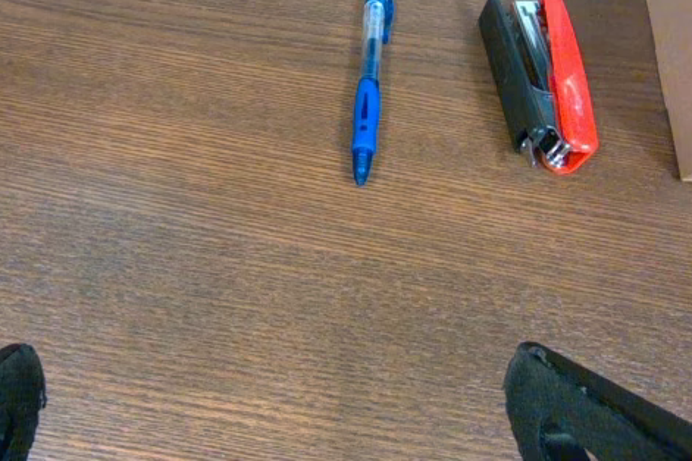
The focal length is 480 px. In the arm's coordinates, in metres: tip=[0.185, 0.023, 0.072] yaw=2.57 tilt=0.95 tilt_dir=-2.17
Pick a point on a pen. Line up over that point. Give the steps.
Pen: at (378, 5)
Going straight down, the gripper lands at: (267, 404)
Gap right in the picture: about 0.055 m
Gap up in the picture: about 0.198 m
Picture right, in the arm's axes = (cos(yaw), sin(yaw)) = (cos(2.57), sin(2.57)) = (-0.841, 0.541)
Picture up, in the arm's axes = (-sin(yaw), cos(yaw)) = (-0.541, -0.841)
Move = gap right * picture right + gap up * picture up = 0.055 * (-0.841, 0.541) + 0.198 * (-0.541, -0.841) = (-0.153, -0.137) m
Goal = tip + move = (0.185, 0.023) + (-0.153, -0.137) = (0.032, -0.114) m
Distance to move = sqrt((-0.153)^2 + (-0.137)^2) = 0.205 m
Lined up already (within 0.02 m)? 0.205 >= 0.02, so no
